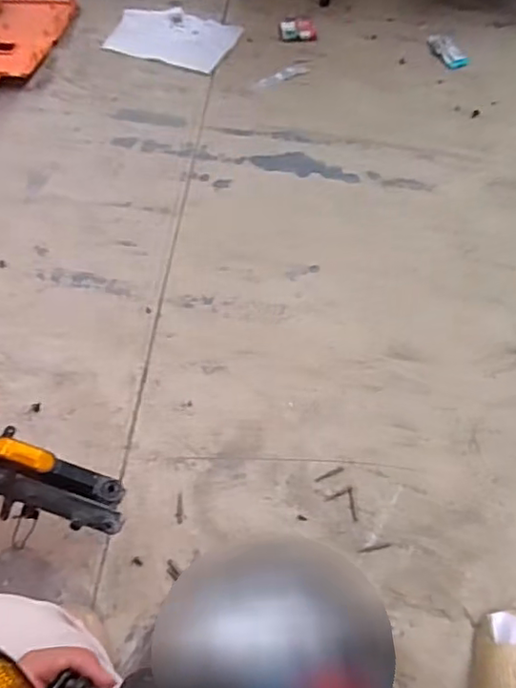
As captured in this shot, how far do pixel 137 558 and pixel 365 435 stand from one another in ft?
1.333

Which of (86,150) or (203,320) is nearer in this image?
(203,320)

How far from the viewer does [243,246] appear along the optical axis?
45.92 inches

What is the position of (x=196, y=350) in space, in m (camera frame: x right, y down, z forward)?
(-0.108, 0.013, 1.030)

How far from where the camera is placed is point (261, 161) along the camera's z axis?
1280 mm

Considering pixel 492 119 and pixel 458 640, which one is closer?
pixel 458 640

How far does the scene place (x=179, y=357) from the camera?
3.361 ft

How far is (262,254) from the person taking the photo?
115.8 centimetres

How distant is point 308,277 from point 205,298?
20.0 centimetres

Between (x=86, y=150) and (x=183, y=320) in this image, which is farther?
(x=86, y=150)

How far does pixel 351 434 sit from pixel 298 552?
0.767ft

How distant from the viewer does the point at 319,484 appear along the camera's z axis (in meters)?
0.906

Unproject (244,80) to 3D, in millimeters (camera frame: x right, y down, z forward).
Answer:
(-32, -612, 1423)

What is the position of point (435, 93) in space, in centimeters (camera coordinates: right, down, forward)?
(40.0, -56.2, 137.2)

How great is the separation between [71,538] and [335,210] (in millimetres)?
795

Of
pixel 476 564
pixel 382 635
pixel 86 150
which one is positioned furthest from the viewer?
pixel 86 150

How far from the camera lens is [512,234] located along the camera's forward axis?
1152 millimetres

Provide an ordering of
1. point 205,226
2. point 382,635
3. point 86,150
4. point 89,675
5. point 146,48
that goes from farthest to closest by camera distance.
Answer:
point 146,48 > point 86,150 > point 205,226 > point 382,635 > point 89,675

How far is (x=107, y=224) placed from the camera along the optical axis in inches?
46.99

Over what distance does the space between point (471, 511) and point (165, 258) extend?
712mm

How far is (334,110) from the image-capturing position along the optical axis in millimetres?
1378

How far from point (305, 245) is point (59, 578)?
74.0 cm

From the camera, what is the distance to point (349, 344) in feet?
3.367
